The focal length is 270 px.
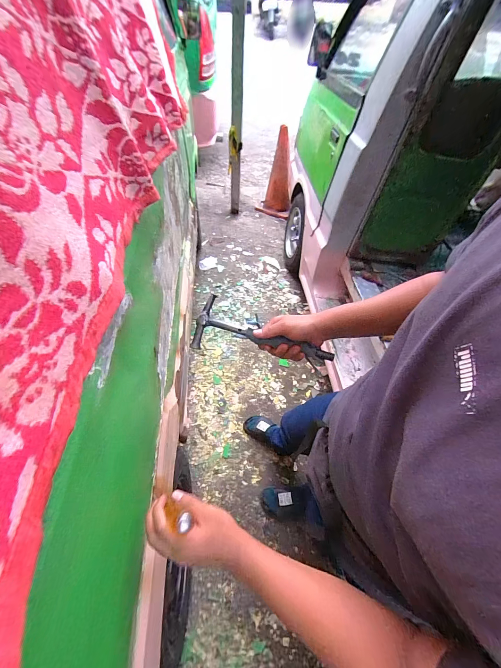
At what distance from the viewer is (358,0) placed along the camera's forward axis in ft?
4.278

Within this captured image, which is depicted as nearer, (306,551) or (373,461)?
(373,461)

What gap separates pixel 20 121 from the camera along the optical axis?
24.5 cm

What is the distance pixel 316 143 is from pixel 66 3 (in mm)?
1792

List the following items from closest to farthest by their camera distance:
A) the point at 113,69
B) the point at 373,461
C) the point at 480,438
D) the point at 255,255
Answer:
1. the point at 480,438
2. the point at 373,461
3. the point at 113,69
4. the point at 255,255

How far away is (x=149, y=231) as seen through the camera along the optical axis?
1.864 ft

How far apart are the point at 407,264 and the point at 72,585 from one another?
60.70 inches

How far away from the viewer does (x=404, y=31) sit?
852mm

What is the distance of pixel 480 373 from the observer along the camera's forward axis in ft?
0.637

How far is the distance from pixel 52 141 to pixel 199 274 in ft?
5.213

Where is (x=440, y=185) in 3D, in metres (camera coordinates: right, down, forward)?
(0.782, -0.609, 1.123)

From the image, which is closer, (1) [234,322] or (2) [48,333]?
(2) [48,333]

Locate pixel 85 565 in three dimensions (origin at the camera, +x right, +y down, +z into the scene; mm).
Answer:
(-243, 341, 403)

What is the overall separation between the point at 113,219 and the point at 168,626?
1034 millimetres

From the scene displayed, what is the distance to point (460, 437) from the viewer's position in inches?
7.59

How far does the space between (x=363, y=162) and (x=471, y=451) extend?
119.0 cm

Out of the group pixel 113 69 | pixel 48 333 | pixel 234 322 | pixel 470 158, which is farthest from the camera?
pixel 234 322

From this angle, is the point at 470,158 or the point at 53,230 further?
the point at 470,158

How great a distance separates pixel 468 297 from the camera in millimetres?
221

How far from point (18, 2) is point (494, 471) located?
0.571 meters

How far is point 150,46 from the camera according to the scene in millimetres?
696

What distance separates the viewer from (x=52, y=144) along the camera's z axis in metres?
0.284

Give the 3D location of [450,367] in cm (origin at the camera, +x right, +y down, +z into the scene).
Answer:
(16.0, 2.7, 21.9)
